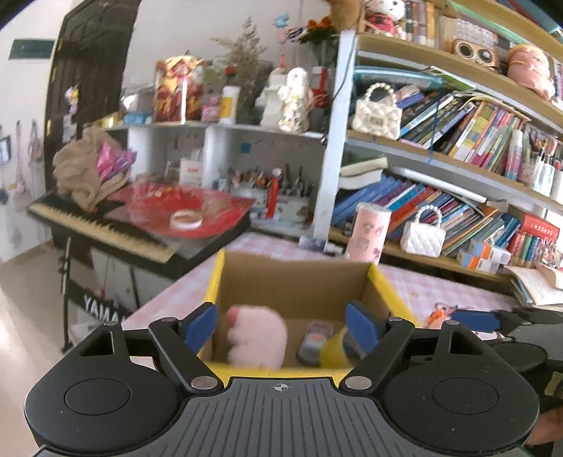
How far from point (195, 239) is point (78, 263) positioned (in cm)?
169.0

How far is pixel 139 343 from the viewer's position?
0.266 feet

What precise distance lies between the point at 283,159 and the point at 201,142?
14.84 inches

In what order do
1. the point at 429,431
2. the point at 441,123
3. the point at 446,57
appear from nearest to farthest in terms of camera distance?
1. the point at 429,431
2. the point at 446,57
3. the point at 441,123

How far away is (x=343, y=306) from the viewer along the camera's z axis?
0.419 meters

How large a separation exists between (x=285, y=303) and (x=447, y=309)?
380 mm

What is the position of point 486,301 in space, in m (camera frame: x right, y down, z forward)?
(0.546, 0.158, 0.536)

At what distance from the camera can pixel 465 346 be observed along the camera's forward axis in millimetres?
72

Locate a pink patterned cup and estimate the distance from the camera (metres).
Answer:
(367, 232), 0.556 metres

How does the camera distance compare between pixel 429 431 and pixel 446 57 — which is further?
pixel 446 57

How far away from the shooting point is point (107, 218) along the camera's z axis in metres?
0.596

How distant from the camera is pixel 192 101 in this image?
75.2 centimetres

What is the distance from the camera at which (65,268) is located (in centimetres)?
91.2

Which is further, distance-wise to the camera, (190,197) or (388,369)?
(190,197)

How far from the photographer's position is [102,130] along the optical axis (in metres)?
0.844

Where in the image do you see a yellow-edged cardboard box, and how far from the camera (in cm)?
[291, 278], 39.0 cm

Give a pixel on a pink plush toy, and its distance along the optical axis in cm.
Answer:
(257, 334), 29.1 cm

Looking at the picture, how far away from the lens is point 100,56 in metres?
1.033

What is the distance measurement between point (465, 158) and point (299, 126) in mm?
485

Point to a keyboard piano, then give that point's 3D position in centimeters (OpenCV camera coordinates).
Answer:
(105, 232), at (-48.3, -2.9, 59.9)

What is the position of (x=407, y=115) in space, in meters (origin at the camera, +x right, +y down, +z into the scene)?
(0.339, -0.346, 0.594)
